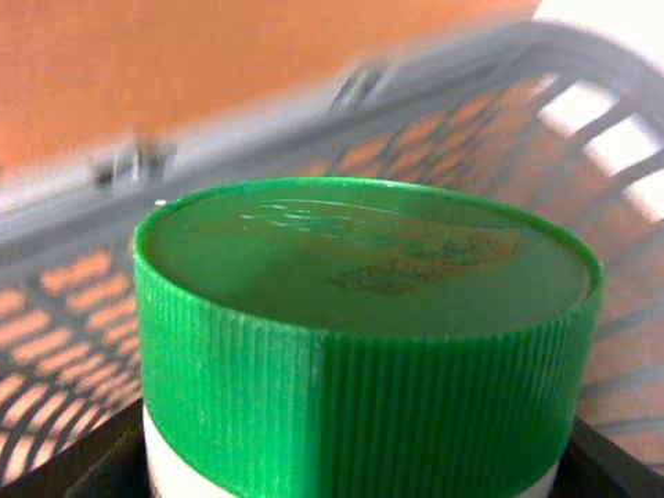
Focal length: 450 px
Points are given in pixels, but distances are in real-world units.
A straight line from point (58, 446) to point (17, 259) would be 18.0 centimeters long.
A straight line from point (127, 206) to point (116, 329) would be 9.9 centimeters long.
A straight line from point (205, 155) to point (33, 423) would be 20.4 centimeters long.
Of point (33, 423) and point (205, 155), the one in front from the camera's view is point (205, 155).
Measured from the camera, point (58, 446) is 29.1 centimeters away.
